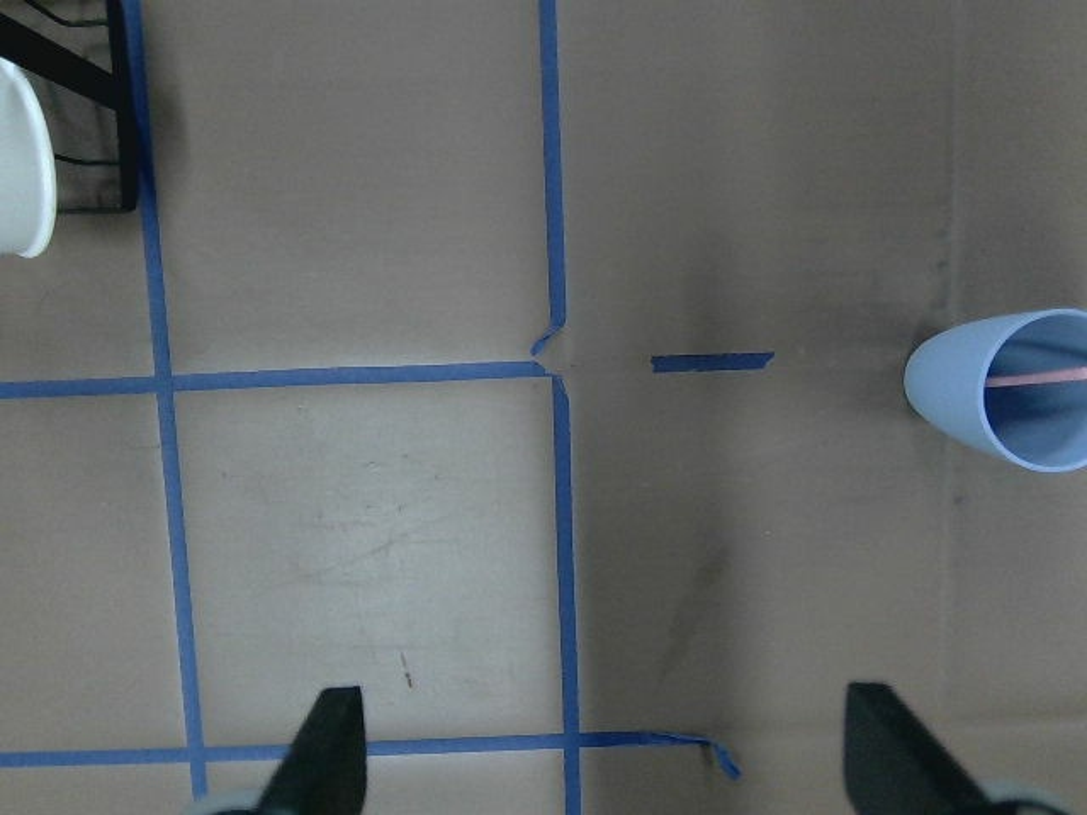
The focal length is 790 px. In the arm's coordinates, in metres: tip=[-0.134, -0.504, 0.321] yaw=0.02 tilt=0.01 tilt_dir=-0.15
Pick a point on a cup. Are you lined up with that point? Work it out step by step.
Cup: at (1013, 391)
Where the gripper would land: (565, 448)
Error right in the image ≈ 0.263 m
Error up in the image ≈ 0.035 m
Image right, in the arm's axes = (cos(yaw), sin(yaw)) = (cos(0.02), sin(0.02)) = (1.000, 0.020)
Image up, in the arm's axes = (-sin(yaw), cos(yaw)) = (-0.020, 1.000)
Move = error right · image right + error up · image up = 0.263 · (1.000, 0.020) + 0.035 · (-0.020, 1.000) = (0.262, 0.040) m
New position = tip + move = (-0.134, -0.504) + (0.262, 0.040) = (0.128, -0.464) m
Length of the move = √(0.262² + 0.040²) = 0.265 m
Lined up (within 0.02 m)? 0.265 ≥ 0.02, so no
